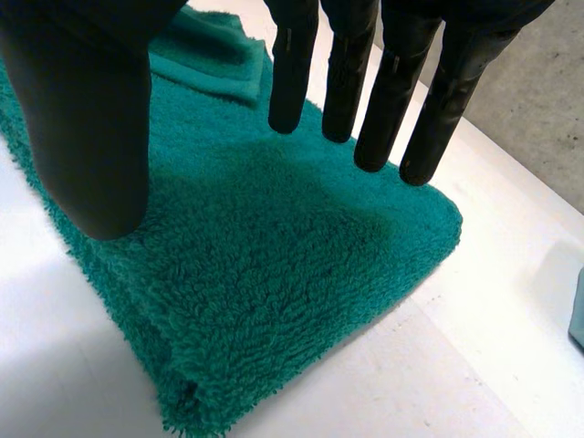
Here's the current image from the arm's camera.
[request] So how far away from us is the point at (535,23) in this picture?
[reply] about 577 millimetres
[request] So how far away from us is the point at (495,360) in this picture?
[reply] about 200 millimetres
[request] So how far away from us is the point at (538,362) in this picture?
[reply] about 217 millimetres
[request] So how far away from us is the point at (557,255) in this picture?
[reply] about 367 millimetres
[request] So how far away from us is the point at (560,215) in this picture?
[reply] about 499 millimetres
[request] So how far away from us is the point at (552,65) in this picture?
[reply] about 570 millimetres
